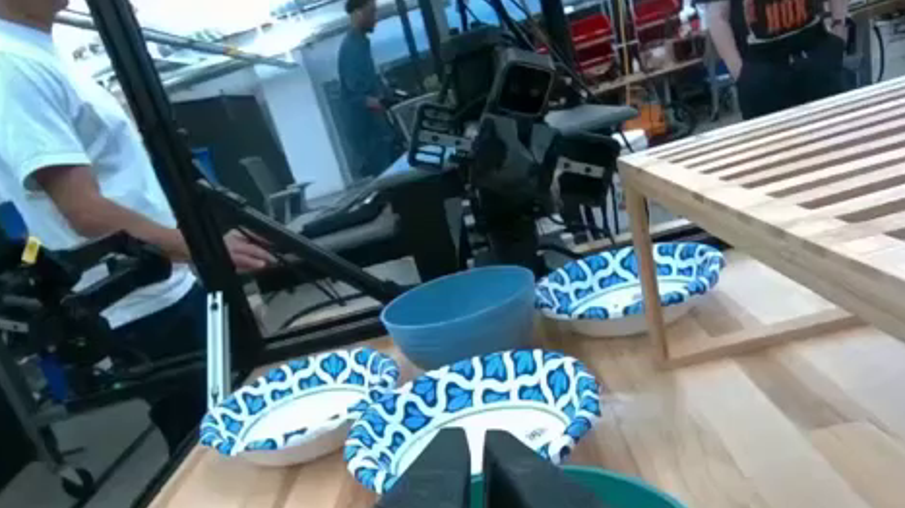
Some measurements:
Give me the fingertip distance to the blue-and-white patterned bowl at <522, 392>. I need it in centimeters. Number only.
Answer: 40.4
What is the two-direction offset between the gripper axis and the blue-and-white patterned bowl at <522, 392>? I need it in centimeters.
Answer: right: 7.0, then down: 15.4
